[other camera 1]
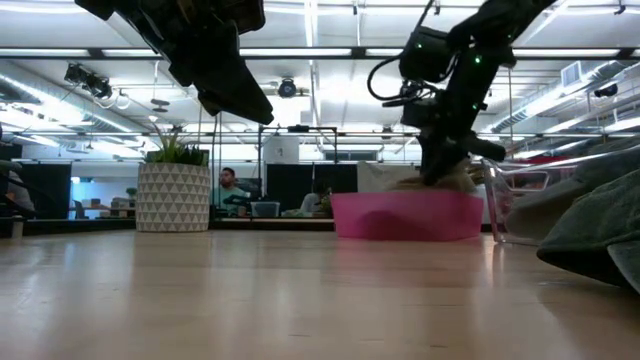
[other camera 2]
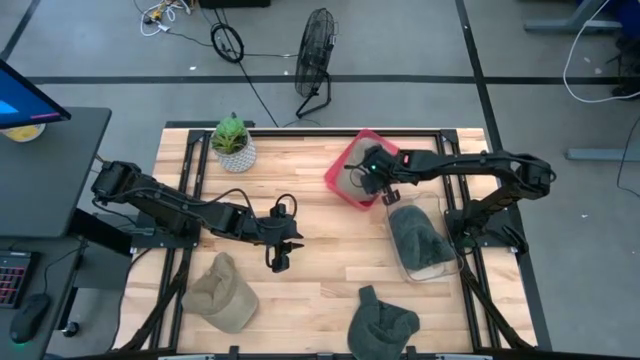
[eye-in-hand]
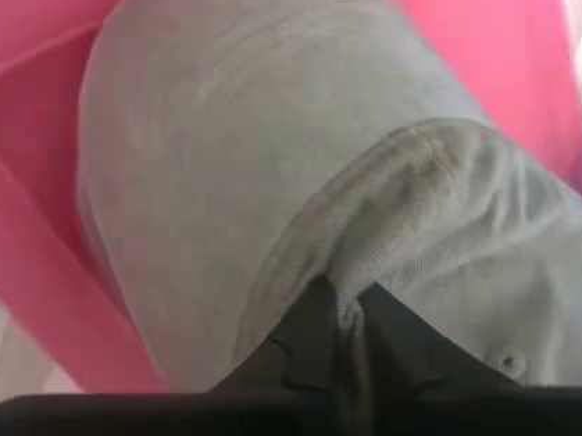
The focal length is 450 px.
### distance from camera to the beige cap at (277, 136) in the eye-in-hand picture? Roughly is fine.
11 cm

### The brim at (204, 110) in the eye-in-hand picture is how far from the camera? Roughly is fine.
11 cm

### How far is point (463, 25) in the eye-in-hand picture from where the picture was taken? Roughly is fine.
22 cm

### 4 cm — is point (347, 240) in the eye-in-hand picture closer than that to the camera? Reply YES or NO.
NO

